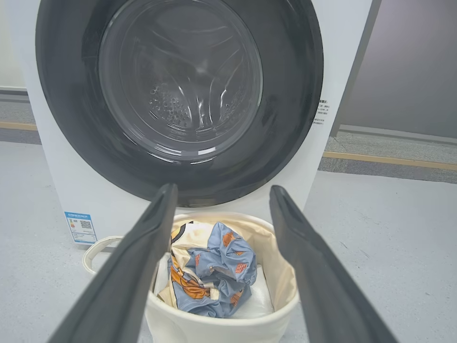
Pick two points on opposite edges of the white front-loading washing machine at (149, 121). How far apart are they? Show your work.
Physical span: about 60.1 cm
Edges: (36, 121), (332, 121)
Span in the image = 332 - 36 = 296 px
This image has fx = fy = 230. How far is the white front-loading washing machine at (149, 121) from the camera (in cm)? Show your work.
Distance = focal length * physical span / span in the image = 230 * 60.1 / 296 = 46.7 cm
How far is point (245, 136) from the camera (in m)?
0.471
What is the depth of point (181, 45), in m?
0.420
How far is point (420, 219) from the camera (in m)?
0.969
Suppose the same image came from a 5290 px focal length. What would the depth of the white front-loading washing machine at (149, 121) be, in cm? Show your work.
Distance = focal length * physical span / span in the image = 5290 * 60.1 / 296 = 1074.1 cm
